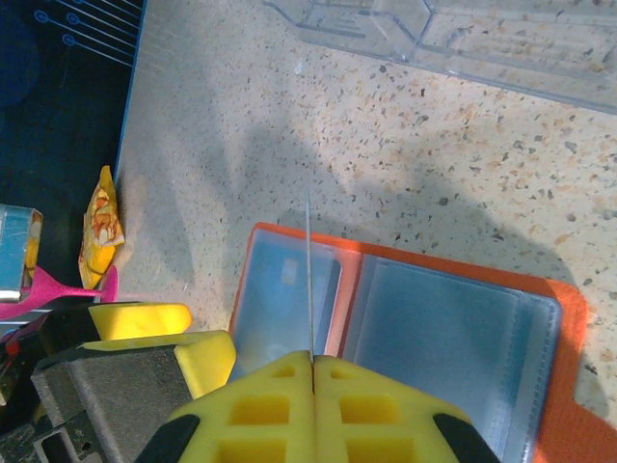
[request] Find the distance between pixel [269, 182] and the camera. I need it in centimetres. No need to be exact.
[reply] The camera is 23 cm from pixel [269, 182].
[request] Is pixel [363, 190] or pixel [120, 237] the nearer one?
[reply] Pixel [363, 190] is nearer.
[request] Estimate depth: pixel [388, 29]. I need it in centimetres. No need to be exact.
[reply] 17 cm or so.
[request] Give me the direct distance from pixel [199, 342] to pixel [120, 237]. I need it in centimetres. No need to be exact.
[reply] They're about 37 cm apart.
[request] Find the depth of pixel [199, 342]. I need it in centimetres. No need to be exact.
[reply] Looks like 16 cm.
[request] whether pixel [45, 22] is farther from the viewer than pixel [415, 301]
Return a boolean.
[reply] true
[request] How far is pixel [363, 190] away from pixel [45, 22], in centimetres? No need to be exact.
[reply] About 68 cm.
